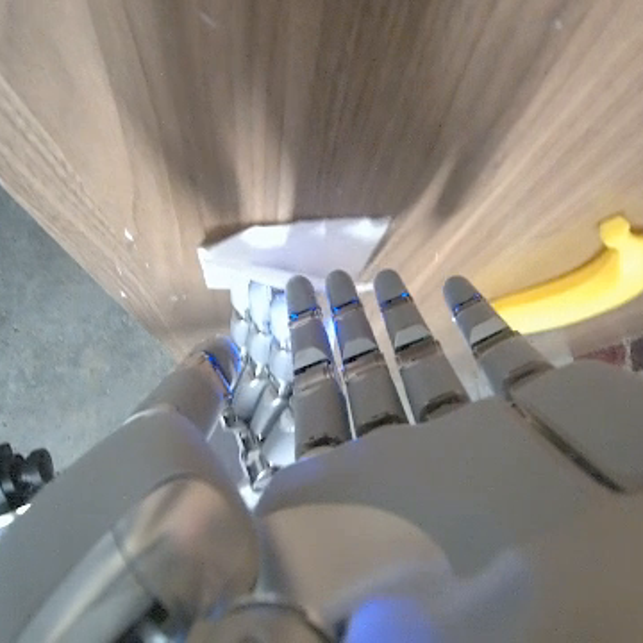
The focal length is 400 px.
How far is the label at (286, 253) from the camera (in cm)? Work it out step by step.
True size ≈ 10.1 cm
Opposite edges: (197, 253), (372, 253)
Size in the image = 372 - 197 = 175 px
Depth = focal length * true size / size in the image = 400 * 10.1 / 175 = 23.1 cm
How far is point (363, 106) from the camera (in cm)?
13.8
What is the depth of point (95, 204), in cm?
17.1
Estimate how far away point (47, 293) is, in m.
0.89
